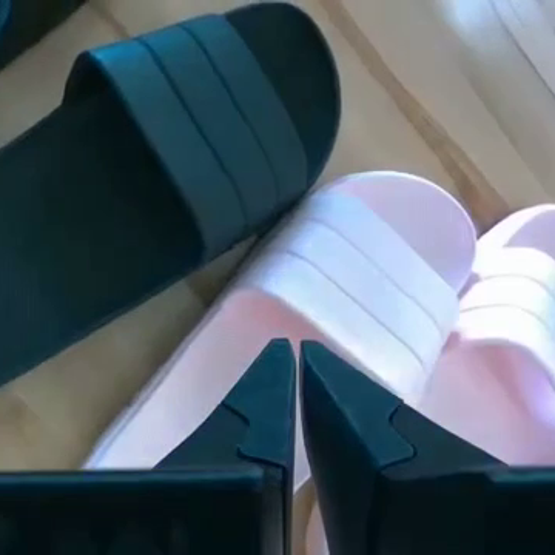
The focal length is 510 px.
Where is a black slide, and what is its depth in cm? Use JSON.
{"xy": [178, 153], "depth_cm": 19.3}
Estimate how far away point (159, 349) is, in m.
0.234
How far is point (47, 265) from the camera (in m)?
0.191
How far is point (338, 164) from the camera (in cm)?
27.6
